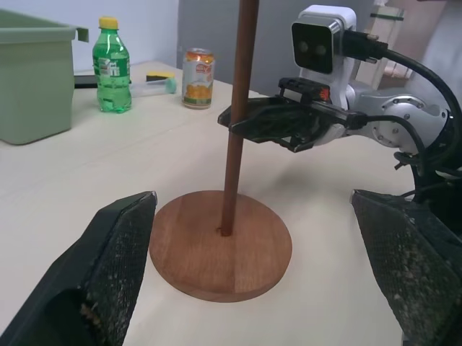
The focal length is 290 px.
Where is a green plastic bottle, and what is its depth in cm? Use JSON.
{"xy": [111, 68], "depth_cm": 47.4}
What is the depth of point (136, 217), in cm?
8.4
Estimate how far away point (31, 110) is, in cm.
37.7
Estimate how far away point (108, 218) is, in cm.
7.3
